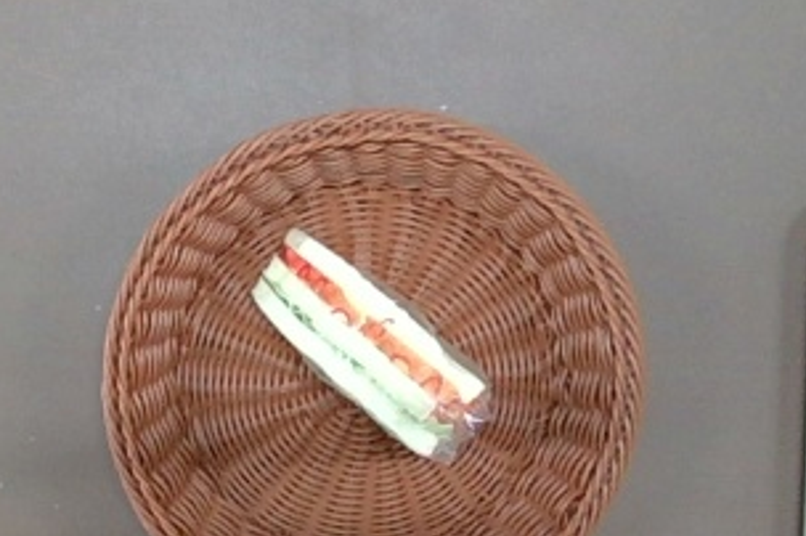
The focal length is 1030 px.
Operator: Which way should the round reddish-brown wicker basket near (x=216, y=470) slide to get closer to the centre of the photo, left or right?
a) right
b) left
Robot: a)
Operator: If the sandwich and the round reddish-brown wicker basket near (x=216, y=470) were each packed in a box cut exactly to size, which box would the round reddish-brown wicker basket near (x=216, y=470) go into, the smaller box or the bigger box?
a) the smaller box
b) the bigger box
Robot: b)
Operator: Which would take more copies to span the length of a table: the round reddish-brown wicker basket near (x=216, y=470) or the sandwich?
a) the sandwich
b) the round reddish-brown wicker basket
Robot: a)
